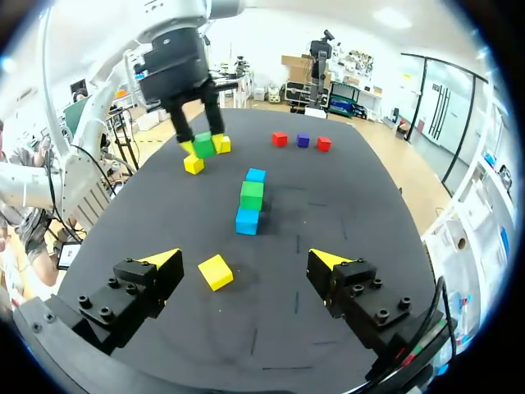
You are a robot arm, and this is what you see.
Q: If the true camera distance of the red cube at (280, 139) were mistakenly recorded as the distance of the green cube at (252, 190), would the recorded value for the green cube at (252, 190) be too high or too low? Format: JSON
A: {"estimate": "too high"}
Q: Flicking between left and right images of a stereo camera here, which would appear to jump less: the red cube at (280, 139) or the green cube at (252, 190)? Format: JSON
A: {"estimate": "the red cube"}
Q: Starting a slow downward pan at the top of the picture, which would a viewer see before the other: the green cube at (252, 190) or the yellow cube at (216, 271)? Format: JSON
A: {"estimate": "the green cube"}
Q: In image coordinates where y increases downward, which object has the bigger y value: the blue cube at (247, 221) or the red cube at (280, 139)? Format: JSON
A: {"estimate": "the blue cube"}
